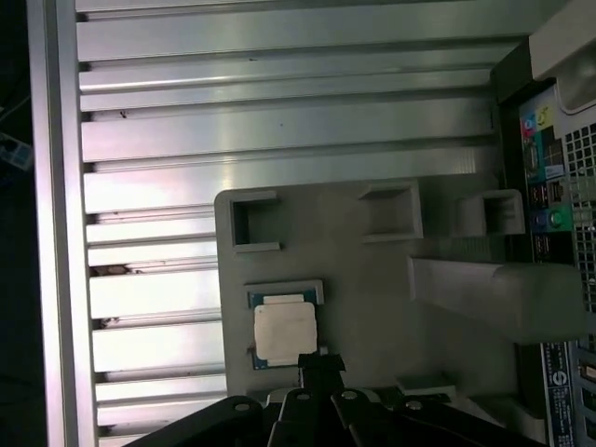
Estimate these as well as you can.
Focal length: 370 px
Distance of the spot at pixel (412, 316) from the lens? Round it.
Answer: Roughly 27 centimetres
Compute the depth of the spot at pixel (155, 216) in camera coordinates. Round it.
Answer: Roughly 28 centimetres
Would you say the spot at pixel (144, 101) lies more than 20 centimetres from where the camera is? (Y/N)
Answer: Y
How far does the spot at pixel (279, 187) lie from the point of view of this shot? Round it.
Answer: Roughly 28 centimetres
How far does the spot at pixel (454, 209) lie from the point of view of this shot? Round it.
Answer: Roughly 27 centimetres
